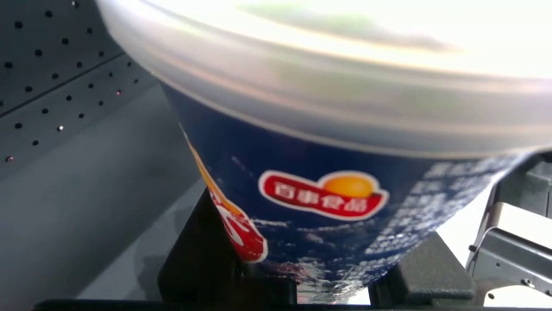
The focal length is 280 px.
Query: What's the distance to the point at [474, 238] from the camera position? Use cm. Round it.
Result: 43 centimeters
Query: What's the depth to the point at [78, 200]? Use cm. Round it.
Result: 24 centimeters
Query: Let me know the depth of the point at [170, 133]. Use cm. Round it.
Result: 30 centimeters
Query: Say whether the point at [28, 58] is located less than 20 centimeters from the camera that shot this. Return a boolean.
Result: false
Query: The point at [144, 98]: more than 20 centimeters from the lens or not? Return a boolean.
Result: true
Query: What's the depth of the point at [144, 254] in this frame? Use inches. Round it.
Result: 9 inches
